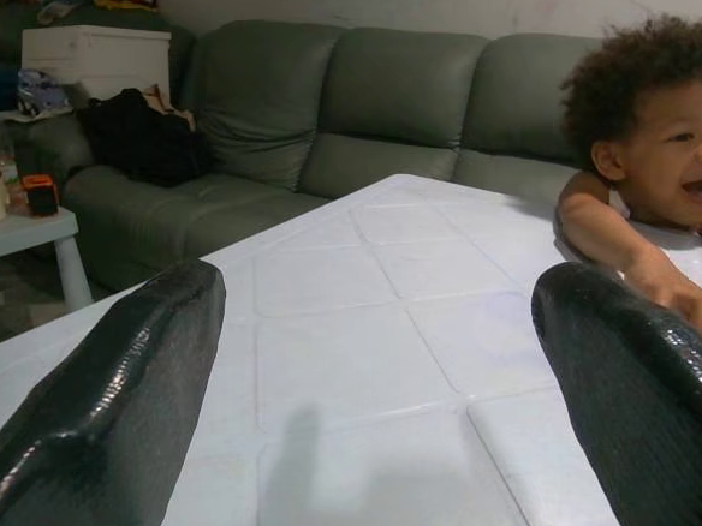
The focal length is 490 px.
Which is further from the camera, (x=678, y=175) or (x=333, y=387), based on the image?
(x=678, y=175)

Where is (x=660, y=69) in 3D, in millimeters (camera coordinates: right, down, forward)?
(316, -198, 499)

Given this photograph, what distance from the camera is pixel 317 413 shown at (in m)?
0.250

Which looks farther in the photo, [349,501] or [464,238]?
[464,238]

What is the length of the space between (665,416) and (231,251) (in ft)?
1.254

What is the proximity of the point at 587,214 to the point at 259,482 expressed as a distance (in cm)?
41.7

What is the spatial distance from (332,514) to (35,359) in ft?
0.607

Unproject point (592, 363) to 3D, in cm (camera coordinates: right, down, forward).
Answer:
(4.0, 1.6, 8.1)

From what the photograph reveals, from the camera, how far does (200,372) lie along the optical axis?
87 millimetres

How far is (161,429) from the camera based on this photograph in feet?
0.230

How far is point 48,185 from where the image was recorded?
106.8 cm

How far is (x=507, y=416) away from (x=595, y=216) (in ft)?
0.978

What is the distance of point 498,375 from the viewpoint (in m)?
0.293

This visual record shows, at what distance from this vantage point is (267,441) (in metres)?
0.230

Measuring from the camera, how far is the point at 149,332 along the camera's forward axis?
0.068 meters

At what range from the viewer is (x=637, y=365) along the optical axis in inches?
2.71

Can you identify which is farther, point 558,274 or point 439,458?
point 439,458

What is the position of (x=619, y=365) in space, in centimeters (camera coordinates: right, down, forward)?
(4.0, 1.5, 7.3)

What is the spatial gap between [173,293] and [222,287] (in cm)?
2.8

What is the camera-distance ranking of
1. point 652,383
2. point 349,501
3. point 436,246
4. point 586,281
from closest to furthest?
point 652,383, point 586,281, point 349,501, point 436,246

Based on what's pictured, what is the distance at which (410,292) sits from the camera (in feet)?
1.248

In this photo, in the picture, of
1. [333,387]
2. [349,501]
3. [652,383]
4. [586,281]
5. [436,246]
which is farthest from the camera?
[436,246]

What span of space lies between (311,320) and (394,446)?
0.387ft
